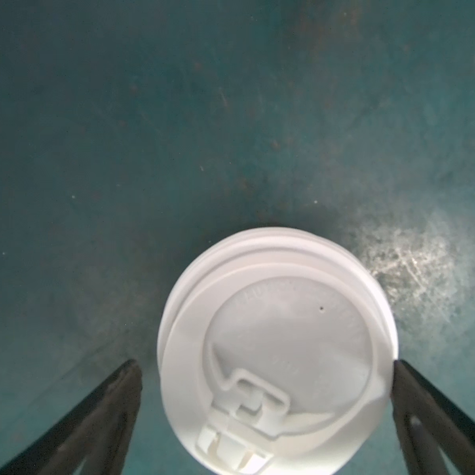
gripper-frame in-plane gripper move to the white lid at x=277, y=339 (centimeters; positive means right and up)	0.4, 2.0
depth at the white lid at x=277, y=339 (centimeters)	8.6
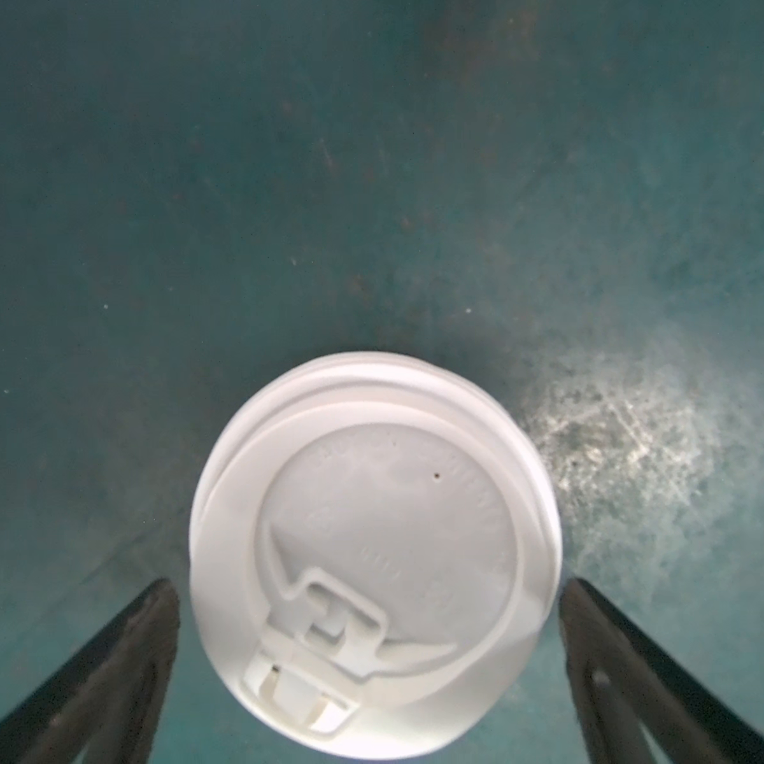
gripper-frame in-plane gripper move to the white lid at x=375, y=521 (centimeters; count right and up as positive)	0.1, 2.2
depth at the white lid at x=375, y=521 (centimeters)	8.9
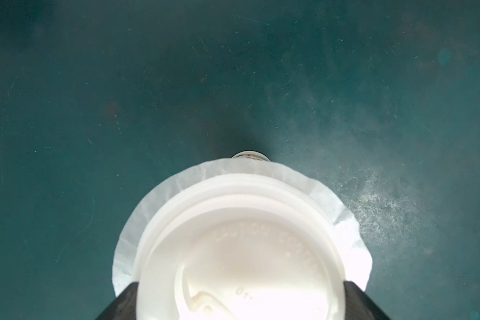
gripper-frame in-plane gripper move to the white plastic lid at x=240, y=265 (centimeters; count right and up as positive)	0.0, 1.7
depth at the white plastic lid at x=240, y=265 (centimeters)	8.9
